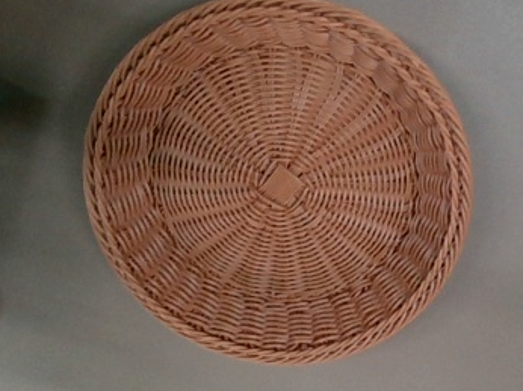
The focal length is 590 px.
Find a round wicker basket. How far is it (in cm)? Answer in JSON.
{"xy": [277, 157], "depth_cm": 46.8}
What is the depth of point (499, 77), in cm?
45.9
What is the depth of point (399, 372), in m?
0.566
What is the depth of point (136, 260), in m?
0.475
